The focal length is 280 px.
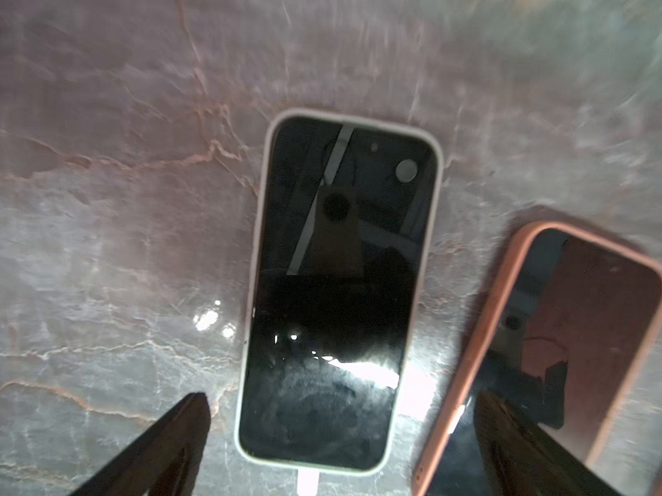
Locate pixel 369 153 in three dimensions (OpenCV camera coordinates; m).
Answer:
(0.016, -0.037, 0.115)

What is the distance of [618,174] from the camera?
0.412 ft

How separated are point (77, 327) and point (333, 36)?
17.0cm

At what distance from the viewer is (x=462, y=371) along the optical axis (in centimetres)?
13.3

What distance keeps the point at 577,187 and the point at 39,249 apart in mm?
249

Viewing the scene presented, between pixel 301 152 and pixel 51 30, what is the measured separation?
11.5cm

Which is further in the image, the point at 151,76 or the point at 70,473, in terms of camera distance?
the point at 70,473

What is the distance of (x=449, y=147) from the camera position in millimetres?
125

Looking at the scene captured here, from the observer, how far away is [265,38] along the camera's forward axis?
0.119m

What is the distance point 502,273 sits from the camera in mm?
128

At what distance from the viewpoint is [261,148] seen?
0.407 ft

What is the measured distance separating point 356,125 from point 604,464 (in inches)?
8.18

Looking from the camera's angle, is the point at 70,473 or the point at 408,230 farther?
the point at 70,473

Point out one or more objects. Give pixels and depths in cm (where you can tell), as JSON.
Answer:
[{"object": "white case", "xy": [335, 279], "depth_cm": 12.2}, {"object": "charging cable", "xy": [308, 480]}]

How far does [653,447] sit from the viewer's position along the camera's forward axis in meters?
0.142

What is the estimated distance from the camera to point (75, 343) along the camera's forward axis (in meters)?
0.136

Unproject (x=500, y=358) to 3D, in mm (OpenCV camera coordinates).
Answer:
(79, 48, 127)
